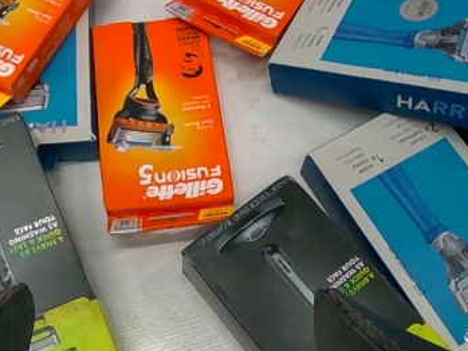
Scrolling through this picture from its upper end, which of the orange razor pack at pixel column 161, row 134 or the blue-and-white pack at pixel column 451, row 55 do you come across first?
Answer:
the blue-and-white pack
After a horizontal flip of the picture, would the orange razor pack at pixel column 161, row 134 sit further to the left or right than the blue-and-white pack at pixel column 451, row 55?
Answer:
right
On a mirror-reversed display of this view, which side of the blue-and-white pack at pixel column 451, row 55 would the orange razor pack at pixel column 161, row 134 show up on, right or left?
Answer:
right
